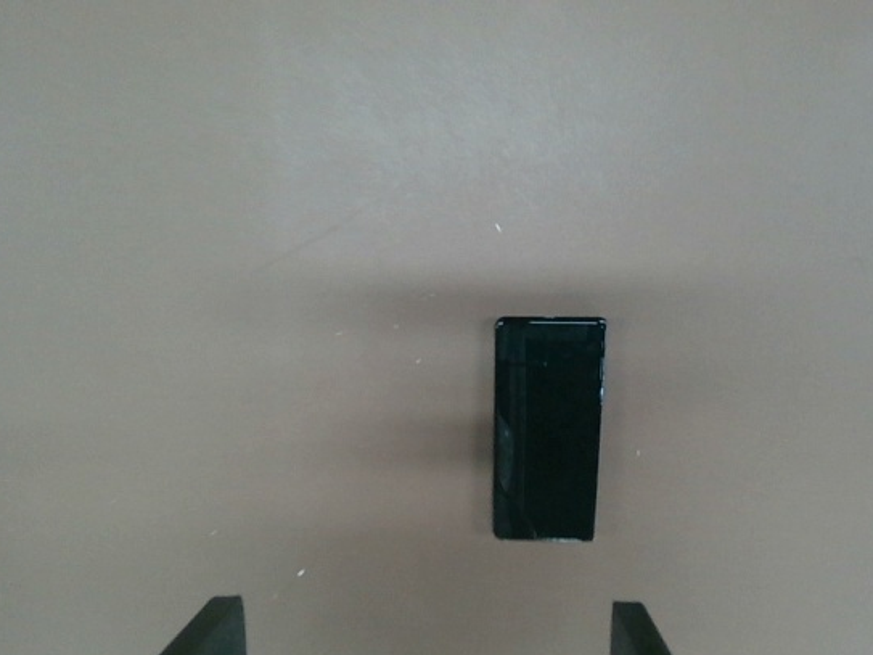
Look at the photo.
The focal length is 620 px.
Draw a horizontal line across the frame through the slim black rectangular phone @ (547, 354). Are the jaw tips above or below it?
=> below
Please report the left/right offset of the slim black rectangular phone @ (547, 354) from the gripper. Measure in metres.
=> 0.060 m right
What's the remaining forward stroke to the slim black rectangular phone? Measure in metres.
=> 0.245 m
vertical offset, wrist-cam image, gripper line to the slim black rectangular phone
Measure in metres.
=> 0.054 m up
